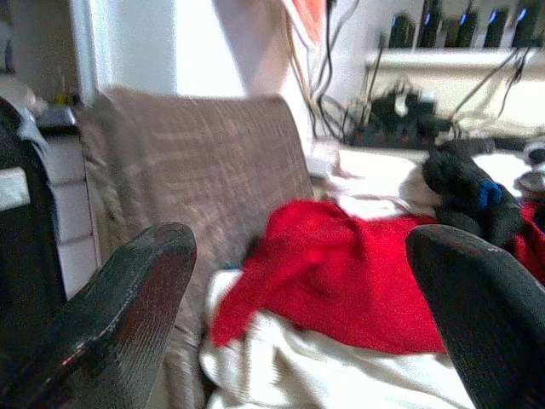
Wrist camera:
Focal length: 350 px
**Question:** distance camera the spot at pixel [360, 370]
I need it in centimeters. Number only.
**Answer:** 24.4

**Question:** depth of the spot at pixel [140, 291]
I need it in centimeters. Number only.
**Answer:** 6.5

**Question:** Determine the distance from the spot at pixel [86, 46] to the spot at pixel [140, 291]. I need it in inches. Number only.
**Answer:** 20.8

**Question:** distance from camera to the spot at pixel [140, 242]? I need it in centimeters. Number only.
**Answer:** 7.9

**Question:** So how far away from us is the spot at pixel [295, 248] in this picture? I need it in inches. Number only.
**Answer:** 11.7

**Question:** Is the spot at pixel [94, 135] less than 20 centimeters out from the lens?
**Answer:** no

